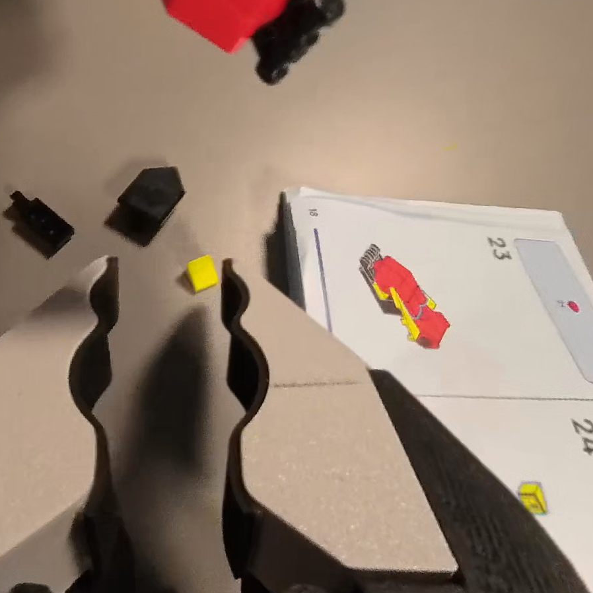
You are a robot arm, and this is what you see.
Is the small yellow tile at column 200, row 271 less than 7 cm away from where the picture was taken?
no

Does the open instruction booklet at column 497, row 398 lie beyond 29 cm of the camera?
no

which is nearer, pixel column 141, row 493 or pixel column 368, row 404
pixel column 368, row 404

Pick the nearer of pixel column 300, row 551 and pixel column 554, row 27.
pixel column 300, row 551

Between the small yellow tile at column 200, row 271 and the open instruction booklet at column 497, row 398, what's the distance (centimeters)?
8.9

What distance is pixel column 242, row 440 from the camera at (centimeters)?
8.0

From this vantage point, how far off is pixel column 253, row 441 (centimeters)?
8.0

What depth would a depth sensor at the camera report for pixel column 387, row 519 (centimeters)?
7.3

